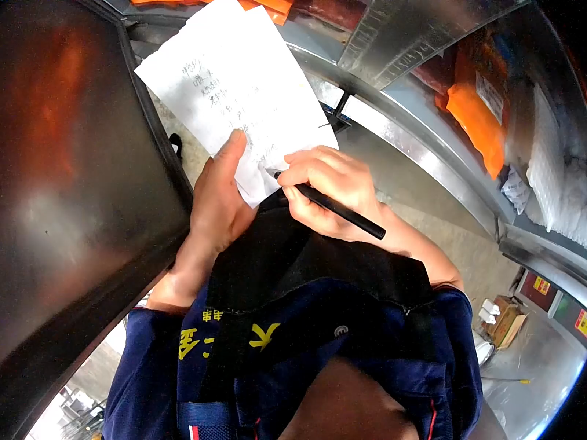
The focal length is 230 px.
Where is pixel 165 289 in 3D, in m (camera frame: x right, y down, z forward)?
(-0.157, 0.088, 0.239)

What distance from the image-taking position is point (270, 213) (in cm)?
24.0

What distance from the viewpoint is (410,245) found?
0.251 metres

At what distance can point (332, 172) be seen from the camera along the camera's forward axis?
179 mm

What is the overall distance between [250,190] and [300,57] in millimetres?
287

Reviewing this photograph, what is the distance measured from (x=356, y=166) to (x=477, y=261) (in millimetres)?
2337

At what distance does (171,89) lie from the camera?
5.74 inches

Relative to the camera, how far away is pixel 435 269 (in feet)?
0.846

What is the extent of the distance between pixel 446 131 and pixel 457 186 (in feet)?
0.457

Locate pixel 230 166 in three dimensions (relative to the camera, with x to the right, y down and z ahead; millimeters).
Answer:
(-56, -48, 193)

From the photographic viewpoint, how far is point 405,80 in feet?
1.043

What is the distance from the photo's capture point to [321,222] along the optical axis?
0.205 meters

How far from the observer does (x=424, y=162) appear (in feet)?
1.284

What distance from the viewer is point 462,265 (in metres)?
1.491

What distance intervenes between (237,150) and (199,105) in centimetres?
5.5

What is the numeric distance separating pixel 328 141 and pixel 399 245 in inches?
5.57

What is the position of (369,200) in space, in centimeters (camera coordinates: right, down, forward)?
(6.9, -1.8, 19.6)

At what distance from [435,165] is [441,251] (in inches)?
8.23
